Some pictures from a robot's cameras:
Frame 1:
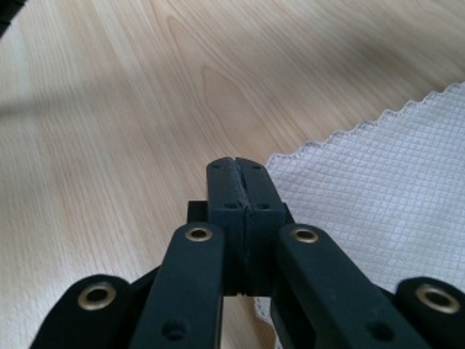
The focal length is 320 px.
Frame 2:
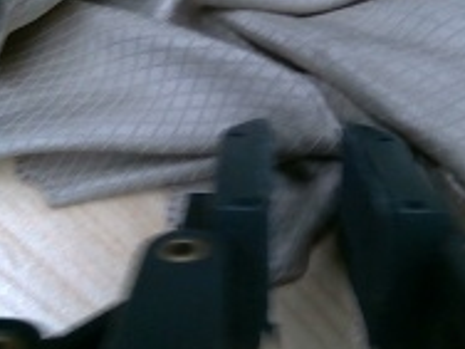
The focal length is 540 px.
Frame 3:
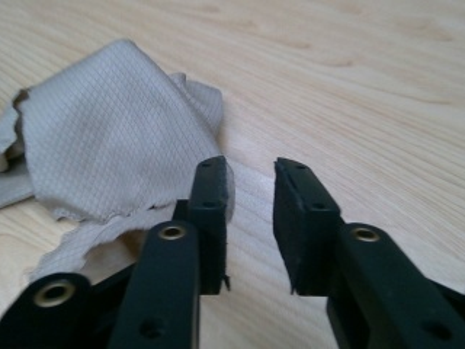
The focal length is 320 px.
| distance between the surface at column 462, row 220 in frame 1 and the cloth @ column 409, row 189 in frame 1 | 26 mm |
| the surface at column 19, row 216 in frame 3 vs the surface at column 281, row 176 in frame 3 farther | the surface at column 19, row 216 in frame 3 |
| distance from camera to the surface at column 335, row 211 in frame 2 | 92 mm |
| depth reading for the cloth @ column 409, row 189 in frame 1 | 162 mm |
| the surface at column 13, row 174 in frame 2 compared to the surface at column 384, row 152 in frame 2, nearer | the surface at column 384, row 152 in frame 2 |
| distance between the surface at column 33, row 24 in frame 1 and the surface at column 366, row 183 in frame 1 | 239 mm |
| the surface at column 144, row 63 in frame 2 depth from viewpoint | 94 mm |
